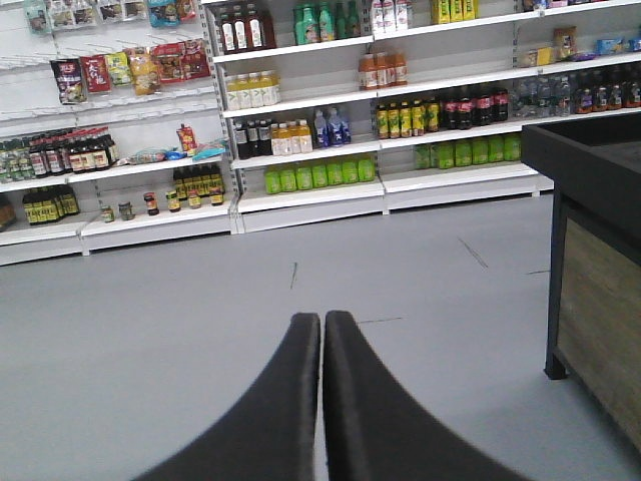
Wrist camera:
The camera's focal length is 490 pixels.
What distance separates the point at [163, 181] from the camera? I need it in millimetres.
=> 3285
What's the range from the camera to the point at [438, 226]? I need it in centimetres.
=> 269
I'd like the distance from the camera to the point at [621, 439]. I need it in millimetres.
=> 1230
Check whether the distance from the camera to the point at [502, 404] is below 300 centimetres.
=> yes
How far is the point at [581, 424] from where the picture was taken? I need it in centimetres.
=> 129
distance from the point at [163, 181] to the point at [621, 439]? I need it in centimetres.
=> 283
